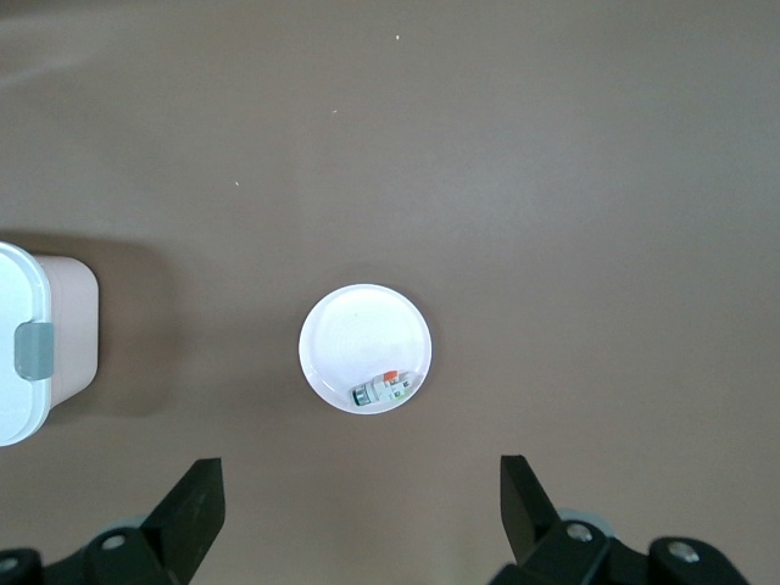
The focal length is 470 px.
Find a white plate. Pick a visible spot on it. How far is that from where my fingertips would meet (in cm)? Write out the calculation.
Where the fingertips would meet: at (361, 466), depth ≈ 16.4 cm
White plate: at (363, 332), depth ≈ 66.9 cm
Forward = object depth - fingertip depth = 66.9 - 16.4 = 50.5 cm
Right of the fingertips ≈ -3.0 cm
Down from the fingertips ≈ -0.6 cm
Total distance = sqrt(forward^2 + right^2 + down^2) = sqrt(50.5^2 + (-3.0)^2 + (-0.6)^2) = 50.6 cm
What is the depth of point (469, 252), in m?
0.658
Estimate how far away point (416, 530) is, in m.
0.702
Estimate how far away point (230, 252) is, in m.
0.666
